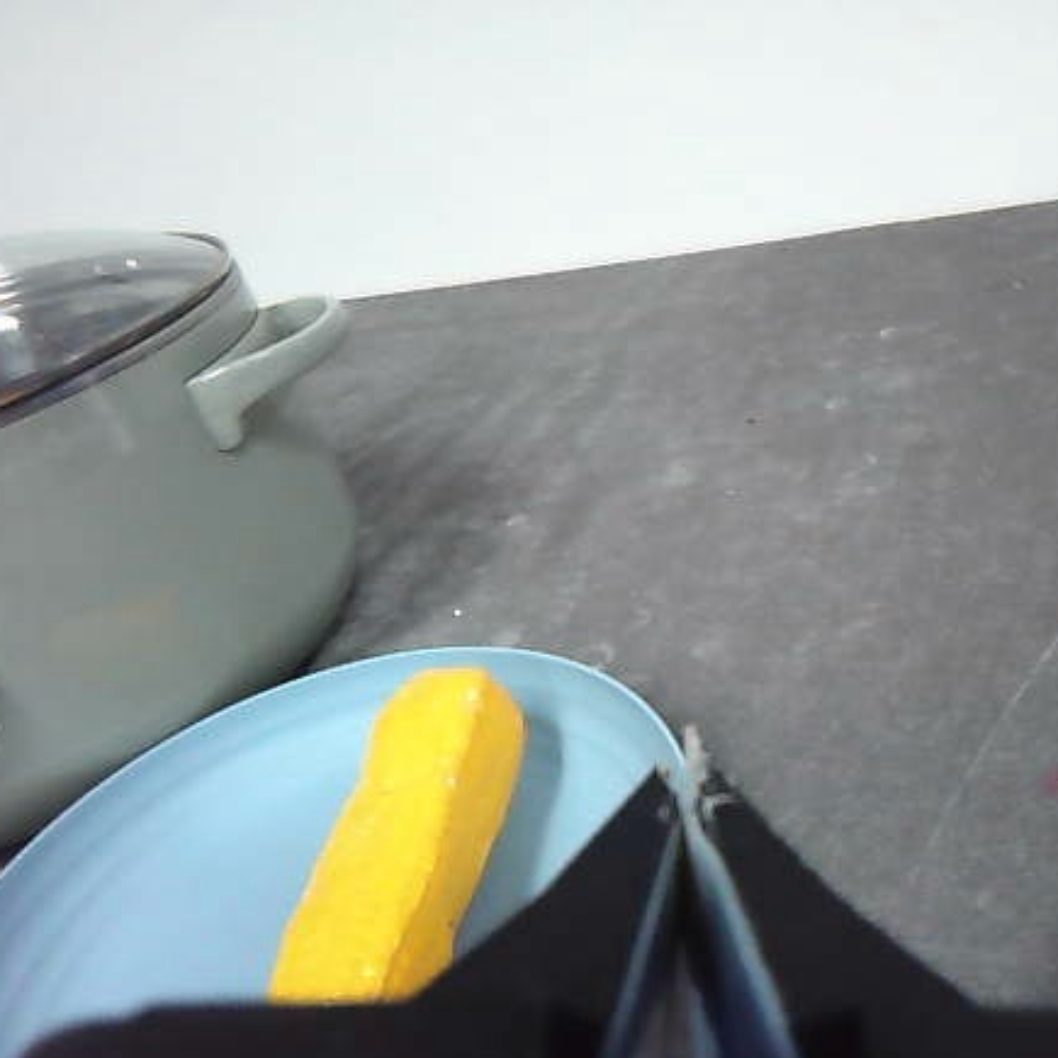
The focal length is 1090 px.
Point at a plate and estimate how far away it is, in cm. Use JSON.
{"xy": [159, 852], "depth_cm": 32.6}
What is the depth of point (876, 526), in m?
0.41
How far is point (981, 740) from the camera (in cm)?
30.7
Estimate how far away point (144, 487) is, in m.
0.33
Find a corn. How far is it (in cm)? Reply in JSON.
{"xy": [404, 840], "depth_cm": 26.6}
